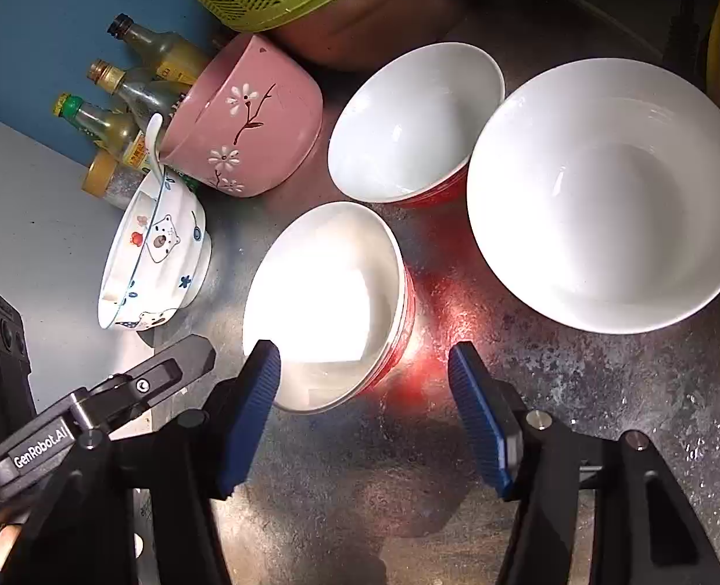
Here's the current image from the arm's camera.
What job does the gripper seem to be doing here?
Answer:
It seems to be about to pick up or arrange bowls.
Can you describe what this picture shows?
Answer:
An open black gripper with blue pads is over a dark, worn surface with several bowls on it, including white ones, a pink one with flowers and one with a cartoon bear, and bottles stand behind them.
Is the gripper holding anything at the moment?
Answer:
No, its jaws are open and it isn't holding anything.
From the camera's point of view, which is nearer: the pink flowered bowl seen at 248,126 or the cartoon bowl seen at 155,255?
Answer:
The pink flowered bowl.
